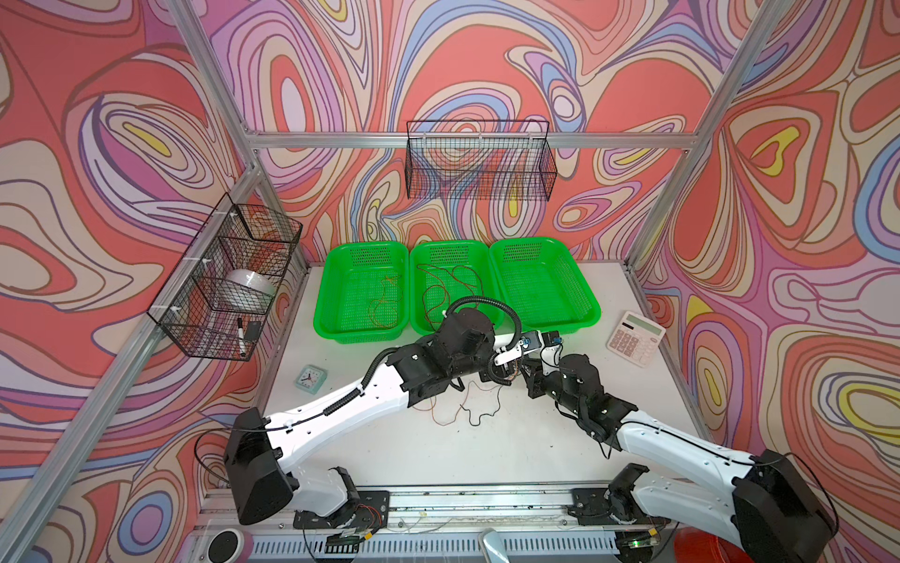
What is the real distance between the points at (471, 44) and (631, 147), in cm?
52.5
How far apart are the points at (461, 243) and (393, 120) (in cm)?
43.3
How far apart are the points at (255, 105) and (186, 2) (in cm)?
20.7
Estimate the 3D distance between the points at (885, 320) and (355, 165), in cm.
114.9
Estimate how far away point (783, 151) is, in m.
0.705
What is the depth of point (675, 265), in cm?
104.6
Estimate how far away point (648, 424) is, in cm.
56.7
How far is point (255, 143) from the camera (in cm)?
90.4
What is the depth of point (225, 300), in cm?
74.0
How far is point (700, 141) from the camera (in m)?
0.924
